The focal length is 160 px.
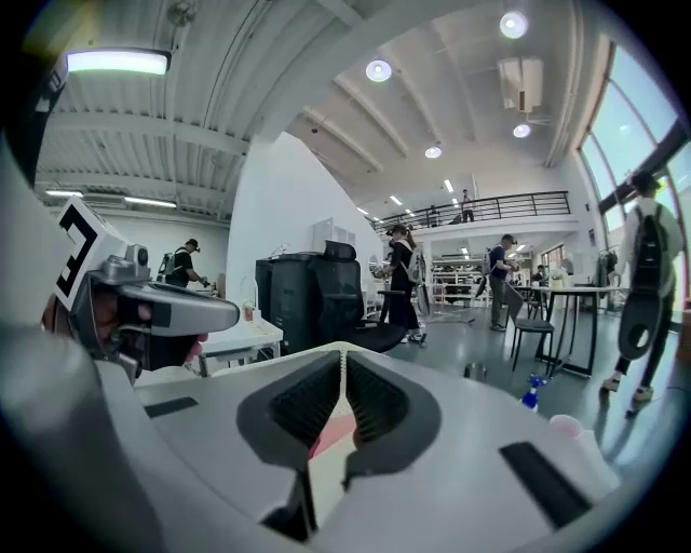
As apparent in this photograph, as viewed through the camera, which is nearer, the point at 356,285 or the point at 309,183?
the point at 356,285

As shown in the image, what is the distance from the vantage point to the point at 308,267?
1.30 m

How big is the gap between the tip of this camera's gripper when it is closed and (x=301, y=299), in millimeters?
1247

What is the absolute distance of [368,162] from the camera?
6097mm

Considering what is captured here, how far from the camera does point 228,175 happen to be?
2259 millimetres

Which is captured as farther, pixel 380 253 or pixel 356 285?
pixel 380 253

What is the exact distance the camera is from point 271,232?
224.7cm

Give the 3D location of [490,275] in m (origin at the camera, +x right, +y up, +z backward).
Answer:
(2.413, -0.040, -2.201)

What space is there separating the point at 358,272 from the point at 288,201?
1.90 m

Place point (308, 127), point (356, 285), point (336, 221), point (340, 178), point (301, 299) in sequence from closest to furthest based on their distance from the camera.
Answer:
point (301, 299)
point (356, 285)
point (336, 221)
point (308, 127)
point (340, 178)

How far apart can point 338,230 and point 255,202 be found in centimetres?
185.3

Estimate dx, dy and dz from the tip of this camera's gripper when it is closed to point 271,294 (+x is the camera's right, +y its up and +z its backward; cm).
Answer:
(-73.8, -15.3, -141.3)

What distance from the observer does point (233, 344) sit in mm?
687

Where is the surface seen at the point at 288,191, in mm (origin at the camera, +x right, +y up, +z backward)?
(-980, 1387, -2497)

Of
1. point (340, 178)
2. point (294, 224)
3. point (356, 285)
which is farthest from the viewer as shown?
point (340, 178)

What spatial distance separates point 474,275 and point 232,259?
6228 millimetres

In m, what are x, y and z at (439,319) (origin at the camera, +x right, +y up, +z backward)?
(2.019, -0.989, -3.175)

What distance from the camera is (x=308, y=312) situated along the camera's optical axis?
1290 millimetres

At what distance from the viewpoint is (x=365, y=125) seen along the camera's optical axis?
450.5cm

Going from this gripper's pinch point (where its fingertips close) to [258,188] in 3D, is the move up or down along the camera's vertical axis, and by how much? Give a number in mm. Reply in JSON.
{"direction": "up", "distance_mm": 959}

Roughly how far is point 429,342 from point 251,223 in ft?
8.49

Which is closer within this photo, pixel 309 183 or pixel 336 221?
pixel 309 183

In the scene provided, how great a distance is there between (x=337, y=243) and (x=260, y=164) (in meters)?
1.27

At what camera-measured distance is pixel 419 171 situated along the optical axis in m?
5.67

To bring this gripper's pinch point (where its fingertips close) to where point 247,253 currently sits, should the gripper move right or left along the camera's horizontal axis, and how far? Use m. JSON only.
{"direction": "left", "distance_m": 0.960}

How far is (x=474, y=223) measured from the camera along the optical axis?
4313 millimetres

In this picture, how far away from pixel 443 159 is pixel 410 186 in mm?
1696
